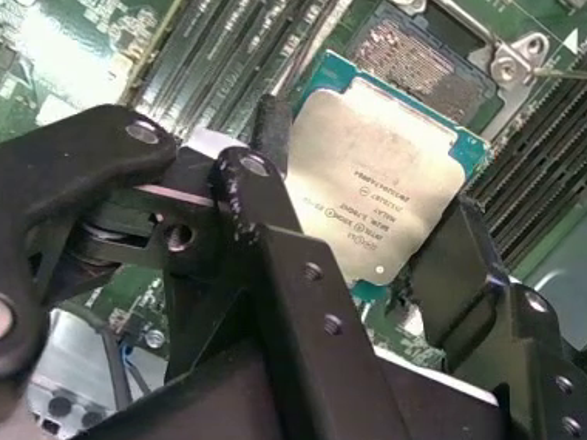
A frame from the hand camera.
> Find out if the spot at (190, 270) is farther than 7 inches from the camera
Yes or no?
no
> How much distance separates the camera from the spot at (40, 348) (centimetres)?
~6.4 centimetres
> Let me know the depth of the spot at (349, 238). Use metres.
~0.149 metres
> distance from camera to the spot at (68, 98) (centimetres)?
~21.9 centimetres
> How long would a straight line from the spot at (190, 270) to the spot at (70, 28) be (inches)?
~5.3 inches
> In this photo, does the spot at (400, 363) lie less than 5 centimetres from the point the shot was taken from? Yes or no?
no
